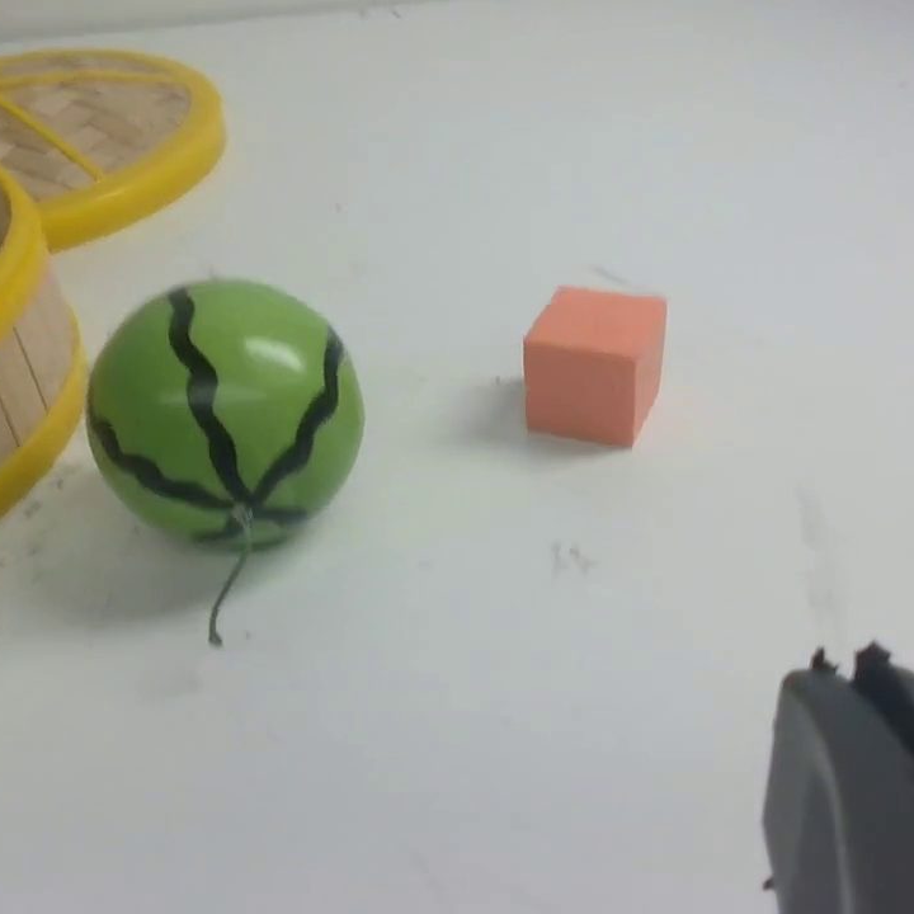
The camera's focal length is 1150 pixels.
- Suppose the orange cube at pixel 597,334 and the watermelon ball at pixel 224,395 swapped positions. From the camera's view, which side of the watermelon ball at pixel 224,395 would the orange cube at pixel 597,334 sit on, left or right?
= left
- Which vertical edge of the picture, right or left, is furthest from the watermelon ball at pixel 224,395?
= right
